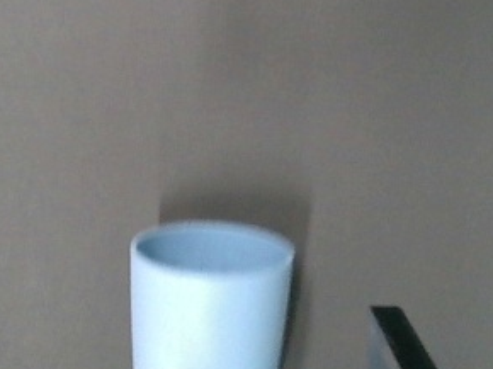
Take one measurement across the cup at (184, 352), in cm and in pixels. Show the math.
Actual size ≈ 6.9 cm
Edges: (132, 349), (279, 360)
Apparent size = √((279 − 132)² + (360 − 349)²) = 147 px
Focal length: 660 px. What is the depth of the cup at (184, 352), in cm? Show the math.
Depth = focal length × actual size ÷ apparent size = 660 × 6.9 ÷ 147 = 31.0 cm
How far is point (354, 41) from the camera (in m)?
0.361
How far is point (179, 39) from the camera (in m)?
0.359
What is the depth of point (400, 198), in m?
0.359
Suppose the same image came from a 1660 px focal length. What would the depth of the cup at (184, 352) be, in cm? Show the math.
Depth = focal length × actual size ÷ apparent size = 1660 × 6.9 ÷ 147 = 77.9 cm
